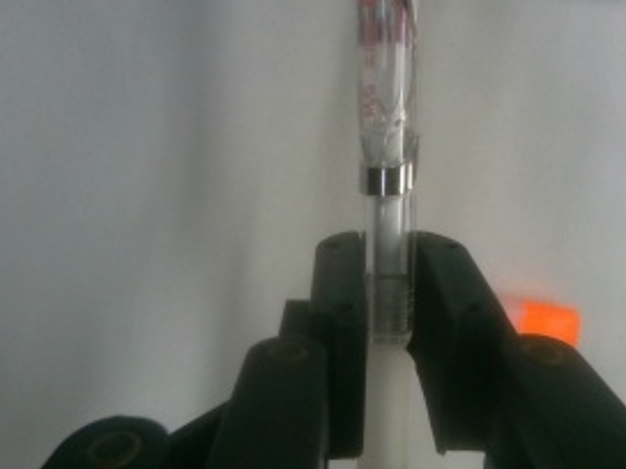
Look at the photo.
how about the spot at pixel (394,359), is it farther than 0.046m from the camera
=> Yes.
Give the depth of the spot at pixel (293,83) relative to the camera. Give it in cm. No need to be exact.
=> 16cm.
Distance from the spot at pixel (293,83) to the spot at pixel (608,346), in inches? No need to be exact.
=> 8in.
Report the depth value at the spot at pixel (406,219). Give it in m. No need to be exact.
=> 0.09m.
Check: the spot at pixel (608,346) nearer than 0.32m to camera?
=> Yes.
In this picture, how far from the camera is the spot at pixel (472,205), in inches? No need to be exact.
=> 8in.
